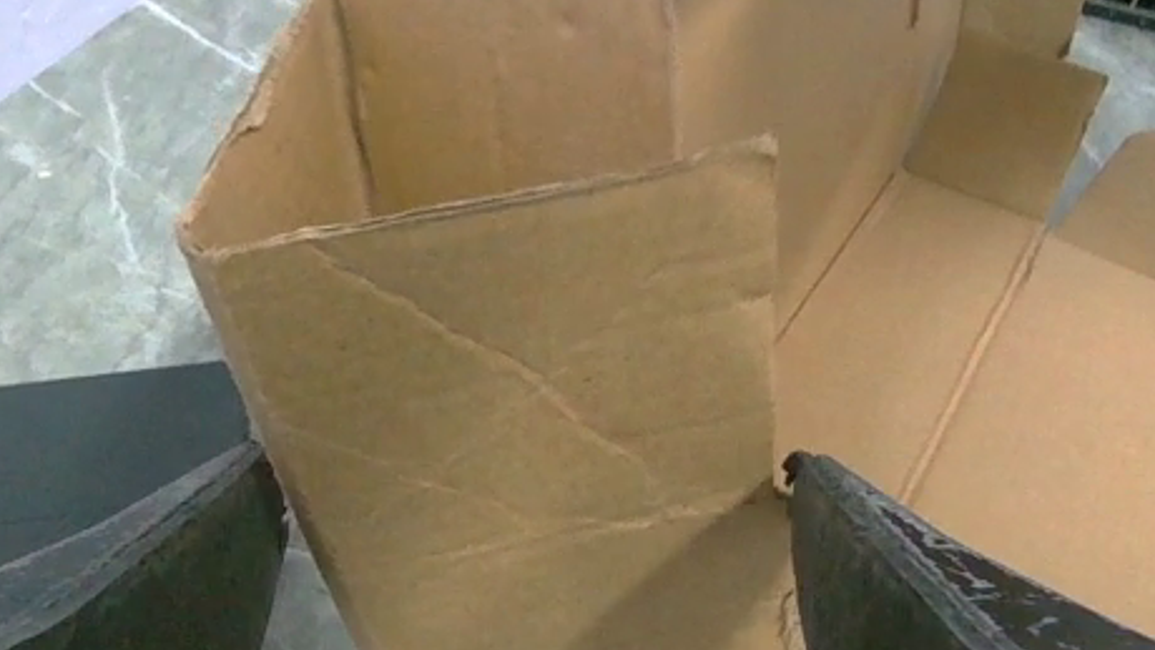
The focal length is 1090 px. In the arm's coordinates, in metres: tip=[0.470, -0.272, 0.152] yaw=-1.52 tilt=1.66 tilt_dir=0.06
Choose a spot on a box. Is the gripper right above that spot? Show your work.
Box: at (616, 234)
Where the gripper would land: (535, 467)
Error right in the image ≈ 0.008 m
Error up in the image ≈ -0.004 m
Image right, in the arm's axes = (cos(yaw), sin(yaw)) = (cos(-1.52), sin(-1.52)) = (0.051, -0.999)
Image up, in the arm's axes = (-sin(yaw), cos(yaw)) = (0.999, 0.051)
Move = error right × image right + error up × image up = 0.008 × (0.051, -0.999) + (-0.004) × (0.999, 0.051) = (-0.004, -0.008) m
Goal = tip + move = (0.470, -0.272) + (-0.004, -0.008) = (0.466, -0.280) m
Distance to move = √((-0.004)² + (-0.008)²) = 0.009 m
Lined up (within 0.02 m)? 0.009 < 0.02, so yes
